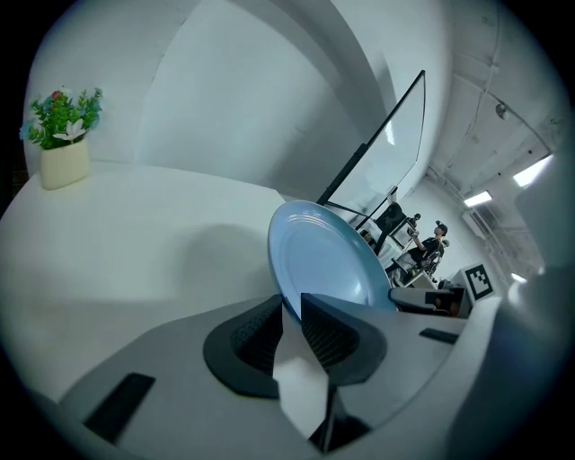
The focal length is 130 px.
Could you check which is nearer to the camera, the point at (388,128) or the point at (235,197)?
point at (235,197)
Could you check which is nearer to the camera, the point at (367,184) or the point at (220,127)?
point at (220,127)
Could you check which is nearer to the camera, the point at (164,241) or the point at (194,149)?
point at (164,241)
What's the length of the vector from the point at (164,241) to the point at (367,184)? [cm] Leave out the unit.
100.6
